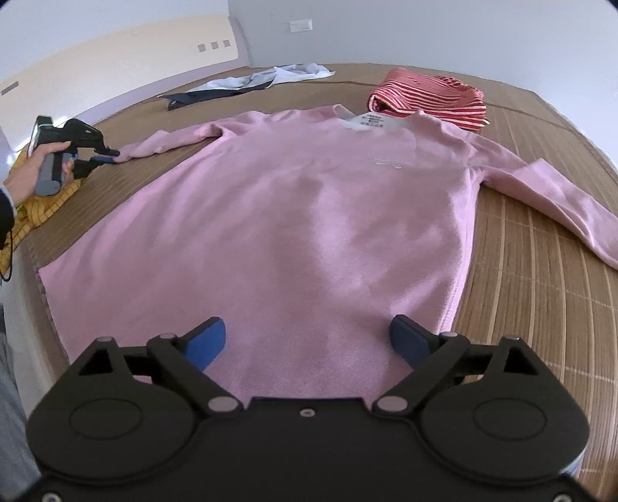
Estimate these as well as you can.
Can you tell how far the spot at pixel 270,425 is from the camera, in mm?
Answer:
Depth: 50 millimetres.
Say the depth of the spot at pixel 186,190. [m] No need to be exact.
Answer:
Roughly 0.30 metres.
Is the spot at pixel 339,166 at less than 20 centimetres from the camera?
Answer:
nope
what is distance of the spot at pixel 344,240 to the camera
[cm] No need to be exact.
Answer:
20 centimetres.
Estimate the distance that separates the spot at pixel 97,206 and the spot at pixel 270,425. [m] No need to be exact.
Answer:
About 0.43 metres.
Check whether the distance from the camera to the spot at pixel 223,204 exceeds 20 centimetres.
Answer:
yep
